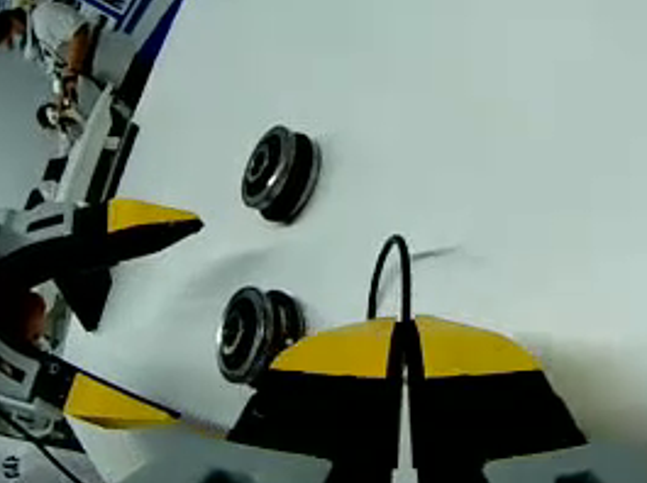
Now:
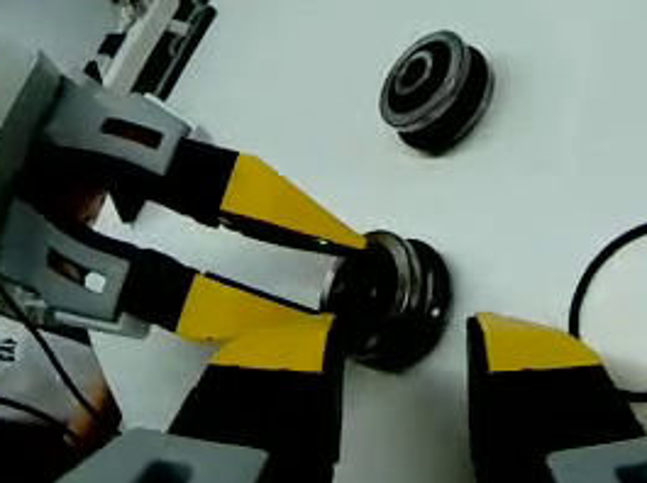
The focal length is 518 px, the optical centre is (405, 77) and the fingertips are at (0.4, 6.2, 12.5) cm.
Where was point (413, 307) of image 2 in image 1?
[267, 345]
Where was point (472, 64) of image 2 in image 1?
[297, 147]
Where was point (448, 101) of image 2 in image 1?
[282, 180]
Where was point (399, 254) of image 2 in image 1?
[259, 305]
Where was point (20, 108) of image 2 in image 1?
out of view
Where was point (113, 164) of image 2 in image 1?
[39, 249]
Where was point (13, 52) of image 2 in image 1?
out of view
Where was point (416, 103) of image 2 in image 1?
[261, 186]
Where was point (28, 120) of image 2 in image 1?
out of view
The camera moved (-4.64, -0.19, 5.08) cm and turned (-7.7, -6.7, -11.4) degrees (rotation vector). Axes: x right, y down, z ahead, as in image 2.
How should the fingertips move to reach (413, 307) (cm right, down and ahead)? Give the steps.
Match in image 1: (267, 345)
Lens distortion: too large to triangulate
Depth ≈ 13.3 cm
Right of the camera ≈ 0.2 cm
Down from the camera ≈ 6.3 cm
Offset = (right, down, depth) - fingertips = (0.2, 6.3, 13.3) - (0.4, 6.2, 12.5) = (-0.2, 0.1, 0.8) cm
Would the fingertips close on that exact spot? maybe
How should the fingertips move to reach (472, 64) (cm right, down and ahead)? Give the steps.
Match in image 1: (297, 147)
Lens distortion: small
With the camera's turn undone = (297, 147) rotated by (7.7, 6.7, 11.4) degrees = (355, 61)
Parallax in x = 355 - 472 = -117 px
Pixels from centre = 355 - 405 = -50 px
Depth = (focal length × move right - pixels from centre × move ahead) / parallax = (518 × (-4.64) - (-50) × 5.08) / (-117) = (-2403.52 - (-254)) / (-117) = -2149.52 / (-117) = 18.4 cm
Right of the camera = (x - centre x) × depth / focal length = (472 - 405) × 18.4 / 518 = 2.4 cm
Down from the camera = (y - centre y) × depth / focal length = (64 - 77) × 18.4 / 518 = -0.5 cm
Offset = (right, down, depth) - fingertips = (2.4, -0.5, 18.4) - (0.4, 6.2, 12.5) = (2.0, -6.7, 5.9) cm
Would the fingertips close on that exact spot? no
